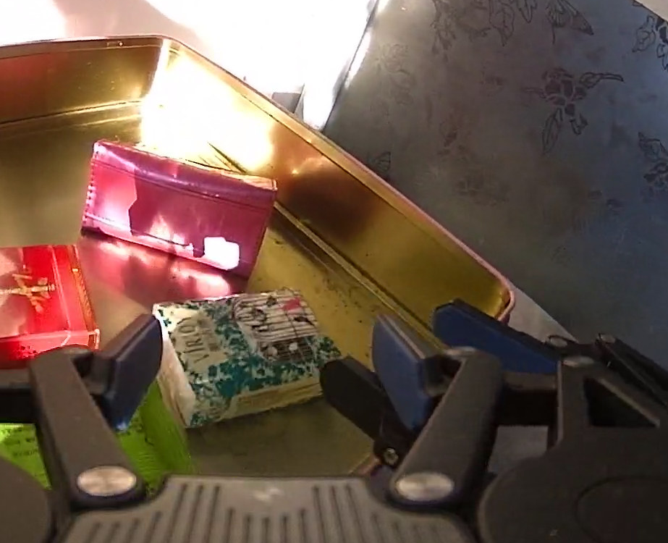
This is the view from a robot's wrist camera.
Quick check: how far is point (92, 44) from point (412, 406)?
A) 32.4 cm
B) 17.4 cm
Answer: A
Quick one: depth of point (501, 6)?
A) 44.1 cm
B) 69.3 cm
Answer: A
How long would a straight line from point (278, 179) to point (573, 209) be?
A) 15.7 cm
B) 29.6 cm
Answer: B
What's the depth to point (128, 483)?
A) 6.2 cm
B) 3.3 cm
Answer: A
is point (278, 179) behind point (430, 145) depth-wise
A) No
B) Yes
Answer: A
